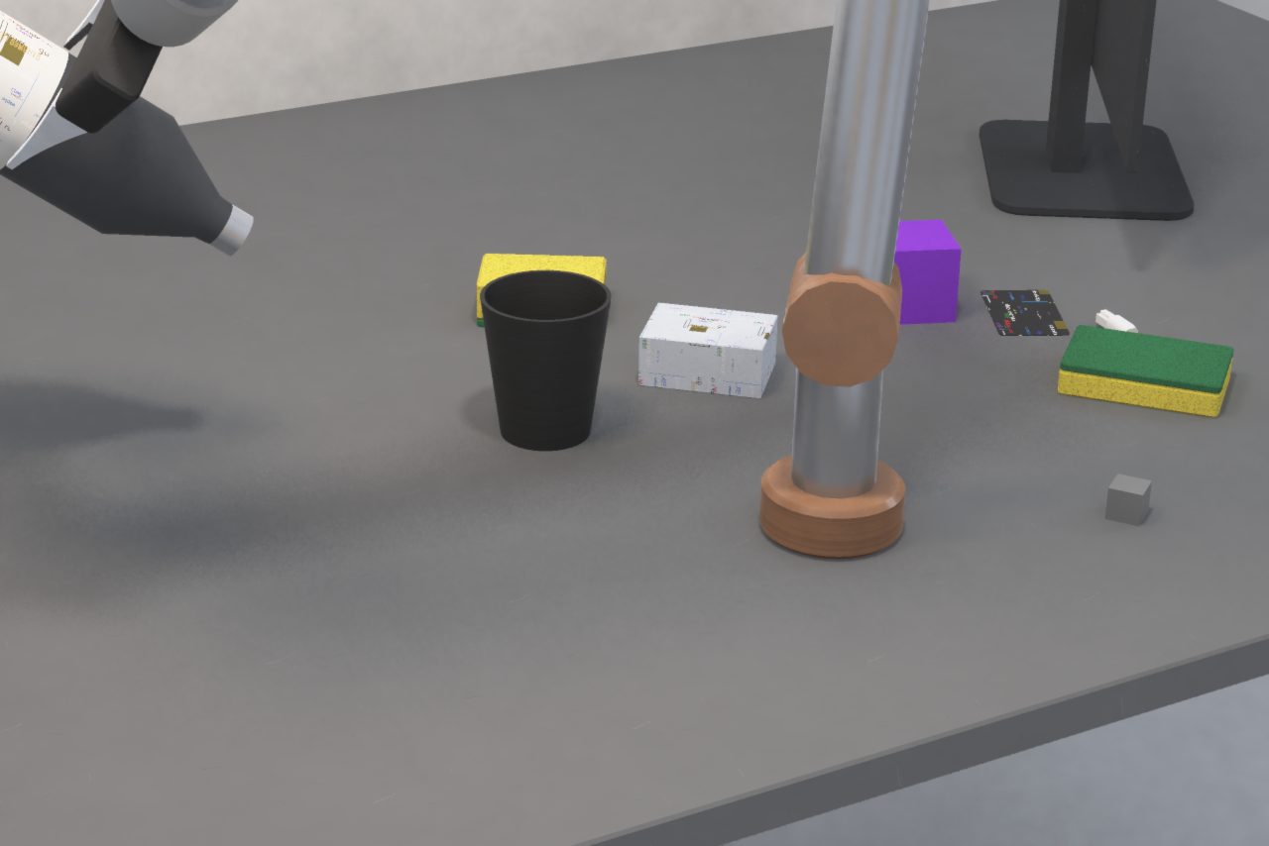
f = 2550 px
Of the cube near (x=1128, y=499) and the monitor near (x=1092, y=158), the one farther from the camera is the monitor.
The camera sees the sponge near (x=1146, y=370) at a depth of 6.0 ft.
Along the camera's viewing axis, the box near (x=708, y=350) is 5.9 ft out.
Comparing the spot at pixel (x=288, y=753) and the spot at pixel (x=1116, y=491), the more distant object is the spot at pixel (x=1116, y=491).
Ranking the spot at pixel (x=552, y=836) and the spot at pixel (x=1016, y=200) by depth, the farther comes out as the spot at pixel (x=1016, y=200).
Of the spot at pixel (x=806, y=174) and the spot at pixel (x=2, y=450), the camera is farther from the spot at pixel (x=806, y=174).
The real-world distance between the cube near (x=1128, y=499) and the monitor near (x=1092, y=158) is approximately 2.2 ft.
